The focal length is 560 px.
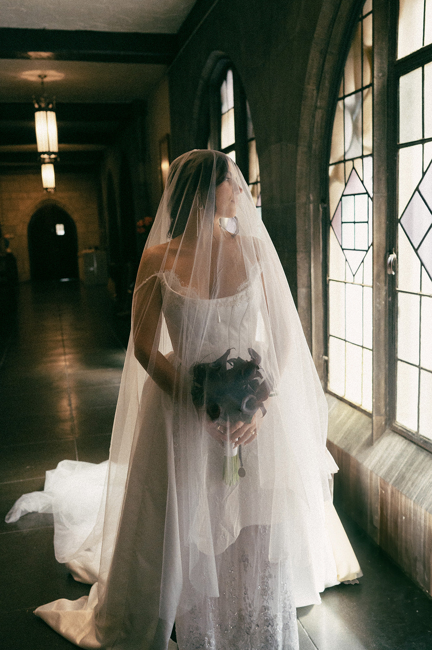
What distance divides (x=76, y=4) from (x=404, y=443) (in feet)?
15.2

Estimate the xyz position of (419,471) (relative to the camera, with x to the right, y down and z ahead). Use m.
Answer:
(0.84, 0.61, 2.33)

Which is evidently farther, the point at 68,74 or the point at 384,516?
the point at 68,74

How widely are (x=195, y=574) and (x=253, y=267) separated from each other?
38.7 inches

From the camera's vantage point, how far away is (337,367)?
10.6ft

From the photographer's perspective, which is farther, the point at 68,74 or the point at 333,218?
the point at 68,74

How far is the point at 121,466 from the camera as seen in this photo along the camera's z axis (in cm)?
208

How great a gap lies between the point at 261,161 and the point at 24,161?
12400mm

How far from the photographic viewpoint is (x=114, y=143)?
41.3 feet

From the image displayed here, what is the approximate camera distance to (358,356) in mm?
2973

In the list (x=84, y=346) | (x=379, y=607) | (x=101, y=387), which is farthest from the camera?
(x=84, y=346)

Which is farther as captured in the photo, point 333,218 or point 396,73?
point 333,218

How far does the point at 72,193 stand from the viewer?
18.1 m

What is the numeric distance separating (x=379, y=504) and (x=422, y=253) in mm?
1143

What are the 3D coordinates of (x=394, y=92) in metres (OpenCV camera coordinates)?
(0.78, -1.01, 2.43)

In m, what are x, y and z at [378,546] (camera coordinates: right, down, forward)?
(0.75, 1.02, 2.60)

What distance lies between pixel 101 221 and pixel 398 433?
636 inches

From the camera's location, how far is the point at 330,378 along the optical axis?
10.8 ft

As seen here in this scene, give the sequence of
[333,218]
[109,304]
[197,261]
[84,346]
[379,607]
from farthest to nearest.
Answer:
[109,304], [84,346], [333,218], [379,607], [197,261]

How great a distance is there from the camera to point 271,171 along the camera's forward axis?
3.53 m

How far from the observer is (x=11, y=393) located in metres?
5.29

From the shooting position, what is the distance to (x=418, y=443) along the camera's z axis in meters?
2.42

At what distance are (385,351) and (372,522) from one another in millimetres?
805
